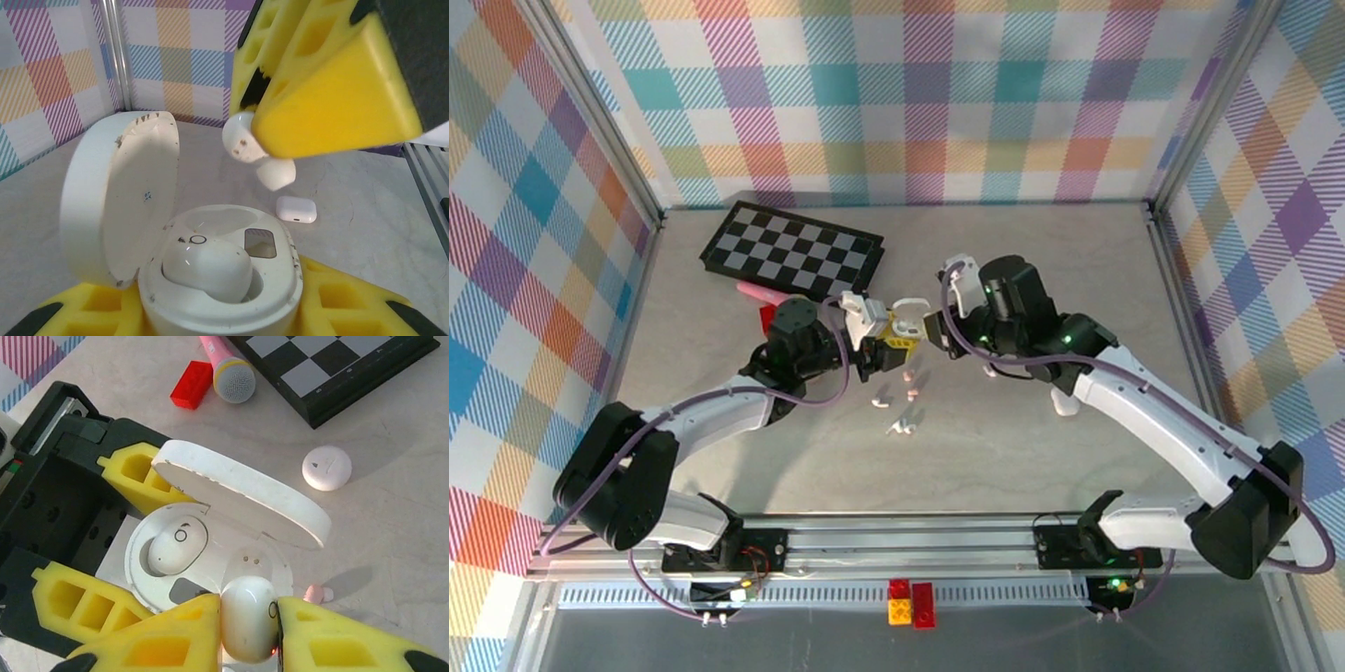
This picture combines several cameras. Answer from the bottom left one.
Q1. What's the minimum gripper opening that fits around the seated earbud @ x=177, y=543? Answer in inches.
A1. 0.6 inches or so.

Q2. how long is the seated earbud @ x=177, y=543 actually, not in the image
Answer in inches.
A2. Maybe 0.9 inches.

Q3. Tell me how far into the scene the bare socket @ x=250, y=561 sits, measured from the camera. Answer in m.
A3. Around 0.121 metres.

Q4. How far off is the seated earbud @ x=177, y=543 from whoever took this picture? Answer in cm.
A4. Looks like 12.0 centimetres.

